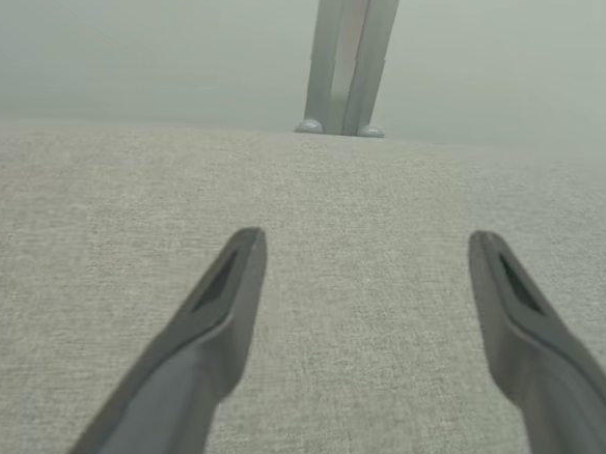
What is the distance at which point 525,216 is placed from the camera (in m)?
0.329

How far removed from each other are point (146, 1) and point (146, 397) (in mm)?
607

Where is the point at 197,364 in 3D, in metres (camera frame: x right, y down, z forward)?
(-0.015, 0.020, 0.076)

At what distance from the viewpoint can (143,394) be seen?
0.230 ft

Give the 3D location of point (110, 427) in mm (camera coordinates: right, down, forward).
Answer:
(-24, 25, 66)

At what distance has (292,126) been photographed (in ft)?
2.334

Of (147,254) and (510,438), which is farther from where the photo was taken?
(147,254)

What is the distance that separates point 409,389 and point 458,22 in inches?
22.72

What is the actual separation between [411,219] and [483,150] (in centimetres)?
16.5

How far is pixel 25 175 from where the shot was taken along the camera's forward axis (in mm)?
297

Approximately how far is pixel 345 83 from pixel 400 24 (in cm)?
10.6

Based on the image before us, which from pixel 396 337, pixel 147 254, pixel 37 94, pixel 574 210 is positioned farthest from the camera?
pixel 37 94

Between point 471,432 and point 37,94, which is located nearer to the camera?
point 471,432

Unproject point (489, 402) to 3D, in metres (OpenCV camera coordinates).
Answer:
(0.078, 0.074, 0.205)

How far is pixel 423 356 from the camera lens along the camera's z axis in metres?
0.221

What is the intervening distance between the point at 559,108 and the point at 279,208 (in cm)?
63.7

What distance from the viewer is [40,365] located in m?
0.199

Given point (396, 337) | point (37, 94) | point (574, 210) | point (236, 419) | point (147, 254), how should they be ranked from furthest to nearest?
point (37, 94) > point (574, 210) > point (147, 254) > point (396, 337) > point (236, 419)

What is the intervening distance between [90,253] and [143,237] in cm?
2.6

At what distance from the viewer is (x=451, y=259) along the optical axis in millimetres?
277

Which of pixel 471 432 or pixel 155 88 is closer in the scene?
pixel 471 432

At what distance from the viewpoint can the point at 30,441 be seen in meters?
0.176

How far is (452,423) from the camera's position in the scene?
197 millimetres
